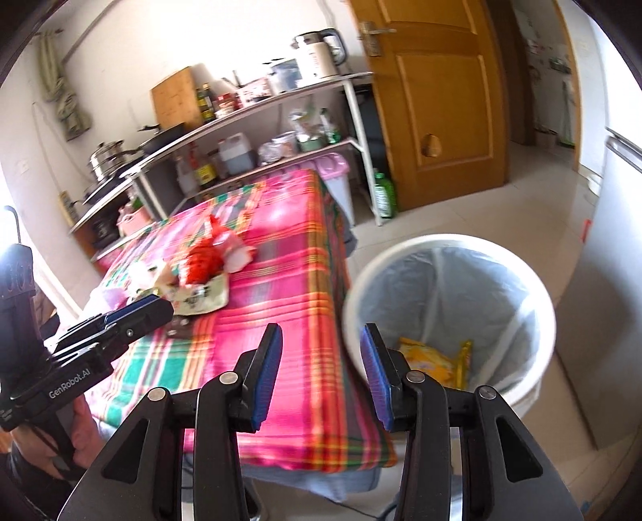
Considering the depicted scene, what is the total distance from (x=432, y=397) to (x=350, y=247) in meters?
0.649

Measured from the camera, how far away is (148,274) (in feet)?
1.001

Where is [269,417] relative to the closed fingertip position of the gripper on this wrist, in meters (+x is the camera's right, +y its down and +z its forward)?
(-0.038, 0.072, 0.026)

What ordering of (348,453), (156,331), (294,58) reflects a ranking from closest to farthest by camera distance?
(348,453)
(156,331)
(294,58)

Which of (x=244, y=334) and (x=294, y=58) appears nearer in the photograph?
(x=244, y=334)

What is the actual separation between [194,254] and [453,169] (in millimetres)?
1299

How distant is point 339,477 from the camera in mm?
126

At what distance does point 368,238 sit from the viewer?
3.782ft

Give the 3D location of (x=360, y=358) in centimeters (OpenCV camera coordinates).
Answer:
(3.8, 8.3, 22.0)

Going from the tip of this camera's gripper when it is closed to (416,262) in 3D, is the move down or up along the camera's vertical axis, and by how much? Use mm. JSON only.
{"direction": "up", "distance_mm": 47}

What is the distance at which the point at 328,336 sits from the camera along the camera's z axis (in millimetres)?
204

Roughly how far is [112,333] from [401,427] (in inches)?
6.21

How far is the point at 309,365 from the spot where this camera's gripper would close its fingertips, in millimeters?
67

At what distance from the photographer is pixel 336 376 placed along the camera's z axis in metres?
0.178

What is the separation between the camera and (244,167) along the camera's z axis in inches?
48.12

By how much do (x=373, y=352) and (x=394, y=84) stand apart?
115.9 cm

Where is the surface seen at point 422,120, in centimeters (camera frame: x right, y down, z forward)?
(48.4, -70.4, 93.6)

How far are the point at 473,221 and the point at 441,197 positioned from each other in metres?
0.243

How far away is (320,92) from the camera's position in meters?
1.098

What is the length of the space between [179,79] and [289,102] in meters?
0.679

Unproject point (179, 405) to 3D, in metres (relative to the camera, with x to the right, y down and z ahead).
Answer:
(-0.047, 0.046, 0.065)

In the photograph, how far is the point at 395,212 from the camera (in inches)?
47.99

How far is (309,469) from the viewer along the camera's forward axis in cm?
12.1

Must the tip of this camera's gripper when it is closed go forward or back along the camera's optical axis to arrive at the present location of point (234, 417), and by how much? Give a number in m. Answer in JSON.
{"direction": "back", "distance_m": 0.068}

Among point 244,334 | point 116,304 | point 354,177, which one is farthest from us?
point 354,177

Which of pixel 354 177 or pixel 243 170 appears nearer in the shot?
pixel 243 170

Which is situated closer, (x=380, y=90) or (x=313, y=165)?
(x=380, y=90)
